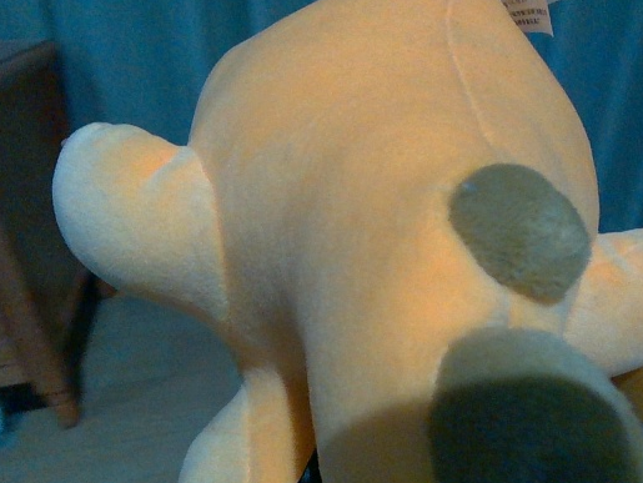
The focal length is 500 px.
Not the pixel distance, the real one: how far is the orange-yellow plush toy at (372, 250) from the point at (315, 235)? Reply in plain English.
The actual distance between the orange-yellow plush toy at (372, 250) and the point at (315, 235) is close to 13 millimetres.
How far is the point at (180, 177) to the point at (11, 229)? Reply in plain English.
The distance separating the point at (180, 177) and the point at (11, 229) is roughly 595 millimetres.
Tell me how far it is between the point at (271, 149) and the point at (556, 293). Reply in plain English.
In the real scene, the point at (271, 149) and the point at (556, 293) are separated by 55 millimetres, point to point.
